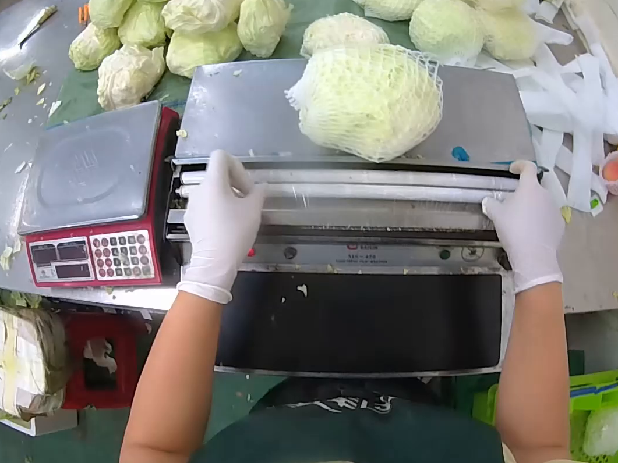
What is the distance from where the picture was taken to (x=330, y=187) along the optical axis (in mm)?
423

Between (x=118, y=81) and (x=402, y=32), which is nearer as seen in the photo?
(x=118, y=81)

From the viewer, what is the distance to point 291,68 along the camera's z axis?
1.579 ft

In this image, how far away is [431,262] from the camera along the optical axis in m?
0.447

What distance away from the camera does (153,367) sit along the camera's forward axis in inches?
11.87

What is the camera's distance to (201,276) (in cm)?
31.9

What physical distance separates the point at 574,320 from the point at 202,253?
99.3 cm

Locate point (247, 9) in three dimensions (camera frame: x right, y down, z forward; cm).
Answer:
(-11.8, -42.6, 58.2)

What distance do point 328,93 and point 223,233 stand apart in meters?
0.177

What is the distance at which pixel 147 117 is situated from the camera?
55.2 centimetres

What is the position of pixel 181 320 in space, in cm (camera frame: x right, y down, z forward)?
(-11.8, 8.2, 31.0)

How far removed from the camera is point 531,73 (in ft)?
1.977

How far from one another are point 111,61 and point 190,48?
182 millimetres

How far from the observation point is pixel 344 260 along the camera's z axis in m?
0.451

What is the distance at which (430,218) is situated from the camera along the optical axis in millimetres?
403

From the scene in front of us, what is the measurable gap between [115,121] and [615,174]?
0.998 m

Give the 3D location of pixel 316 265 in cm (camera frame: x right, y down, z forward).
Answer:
(1.0, 4.4, 45.9)

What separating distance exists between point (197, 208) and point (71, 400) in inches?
37.40

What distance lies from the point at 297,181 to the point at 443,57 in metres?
0.448
